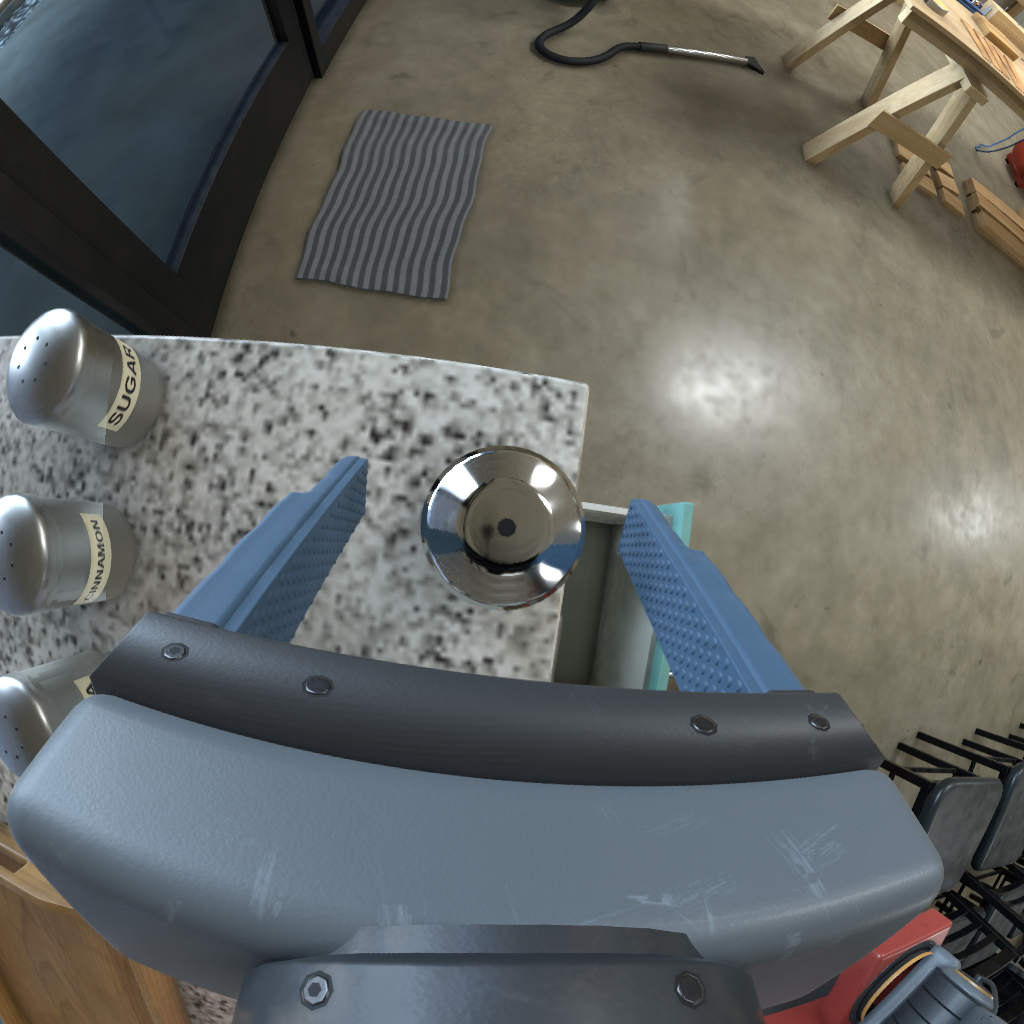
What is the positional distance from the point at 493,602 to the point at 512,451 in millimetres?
49

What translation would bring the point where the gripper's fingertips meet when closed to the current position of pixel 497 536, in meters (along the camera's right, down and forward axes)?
(0.002, 0.010, -0.049)

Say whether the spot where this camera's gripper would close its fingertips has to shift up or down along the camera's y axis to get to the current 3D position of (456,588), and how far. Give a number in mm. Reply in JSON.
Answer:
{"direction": "down", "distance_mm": 27}

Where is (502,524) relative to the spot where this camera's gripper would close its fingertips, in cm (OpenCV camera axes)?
(0.3, 0.6, -4.9)

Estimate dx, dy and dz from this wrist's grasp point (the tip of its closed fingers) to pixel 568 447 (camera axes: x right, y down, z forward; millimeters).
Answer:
(39, -35, 92)

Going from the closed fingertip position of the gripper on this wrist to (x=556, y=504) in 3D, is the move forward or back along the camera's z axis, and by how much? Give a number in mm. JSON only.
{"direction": "back", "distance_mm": 44}

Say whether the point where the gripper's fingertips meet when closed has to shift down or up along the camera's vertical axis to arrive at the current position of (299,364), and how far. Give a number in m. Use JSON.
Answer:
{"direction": "up", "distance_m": 0.086}

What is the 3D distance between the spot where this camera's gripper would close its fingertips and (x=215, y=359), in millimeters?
216

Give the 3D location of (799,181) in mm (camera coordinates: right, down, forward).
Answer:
(986, -1133, 1344)

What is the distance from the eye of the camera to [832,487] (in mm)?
1294

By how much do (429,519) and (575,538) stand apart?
47mm

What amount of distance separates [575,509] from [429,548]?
1.91 inches

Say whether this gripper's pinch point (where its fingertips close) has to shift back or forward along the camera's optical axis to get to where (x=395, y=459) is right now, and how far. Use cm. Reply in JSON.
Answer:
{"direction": "forward", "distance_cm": 8.2}

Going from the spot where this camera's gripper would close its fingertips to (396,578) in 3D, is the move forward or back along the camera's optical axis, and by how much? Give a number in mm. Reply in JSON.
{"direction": "forward", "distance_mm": 79}

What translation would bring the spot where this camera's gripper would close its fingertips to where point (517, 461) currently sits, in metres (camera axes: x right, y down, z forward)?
(0.008, -0.013, -0.042)

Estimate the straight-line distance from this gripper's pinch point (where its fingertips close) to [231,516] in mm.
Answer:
176

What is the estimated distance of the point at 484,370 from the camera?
29.7 centimetres

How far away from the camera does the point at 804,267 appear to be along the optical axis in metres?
1.321

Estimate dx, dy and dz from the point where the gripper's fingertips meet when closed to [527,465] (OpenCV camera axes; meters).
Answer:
(0.011, -0.012, -0.042)

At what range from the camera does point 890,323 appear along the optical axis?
135.2 centimetres
